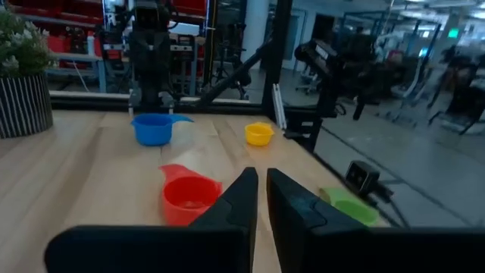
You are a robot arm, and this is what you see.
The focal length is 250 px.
[request] Give the vertical distance between the gripper's pointing direction and the red cup at column 191, row 192 in the hand-mounted camera view. Use a full sentence.
[reply] In the gripper's frame, the red cup at column 191, row 192 sits relative to its pointing line, up or down, at 13.5 centimeters down.
[request] Relative to my gripper, is the red cup at column 191, row 192 on the left or the right? Use a full sentence.
[reply] To bring the tool in line with the red cup at column 191, row 192, nudge it left.
[request] How far does the hand need to go straight ahead to be even with the red cup at column 191, row 192? Use a full sentence.
[reply] Along where the gripper points, the separation between its tips and the red cup at column 191, row 192 is 20.4 centimeters.
